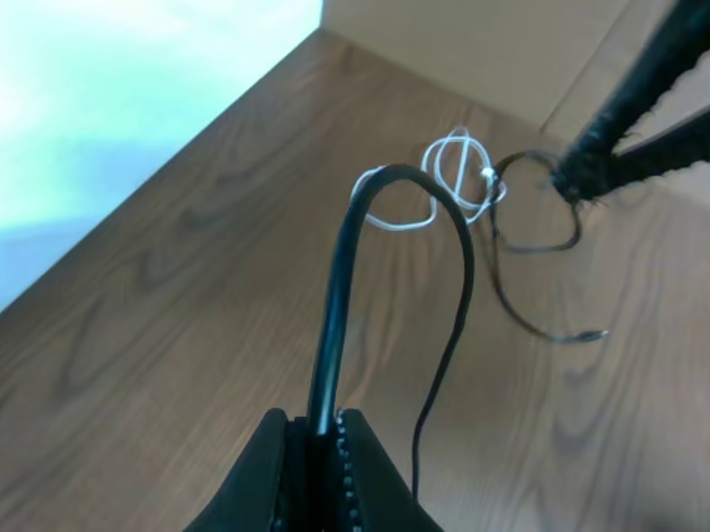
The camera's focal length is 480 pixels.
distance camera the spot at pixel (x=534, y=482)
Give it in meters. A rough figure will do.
~0.47m
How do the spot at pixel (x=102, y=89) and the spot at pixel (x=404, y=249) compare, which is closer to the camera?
the spot at pixel (x=102, y=89)
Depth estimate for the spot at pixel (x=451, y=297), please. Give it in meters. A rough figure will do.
~0.57m
